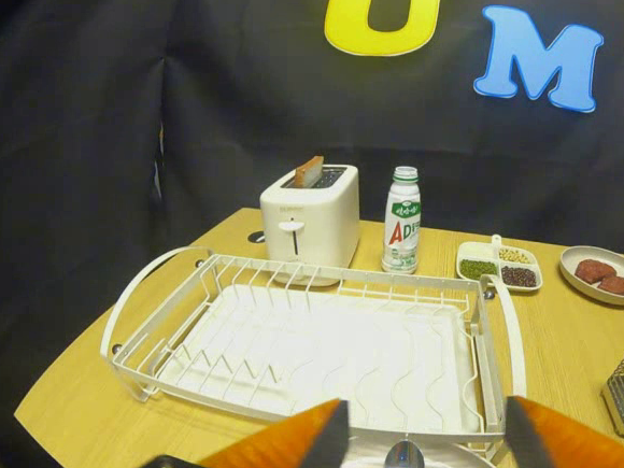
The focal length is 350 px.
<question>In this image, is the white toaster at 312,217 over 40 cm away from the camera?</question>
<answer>yes</answer>
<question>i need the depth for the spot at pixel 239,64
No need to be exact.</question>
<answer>Looks like 81 cm.</answer>
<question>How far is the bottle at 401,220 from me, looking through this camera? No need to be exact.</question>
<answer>Roughly 51 cm.</answer>
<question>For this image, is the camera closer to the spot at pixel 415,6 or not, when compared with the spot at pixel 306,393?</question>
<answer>no</answer>
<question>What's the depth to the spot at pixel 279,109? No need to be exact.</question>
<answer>It's roughly 84 cm from the lens.</answer>
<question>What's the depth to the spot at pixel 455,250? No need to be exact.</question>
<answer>The spot at pixel 455,250 sits about 64 cm away.</answer>
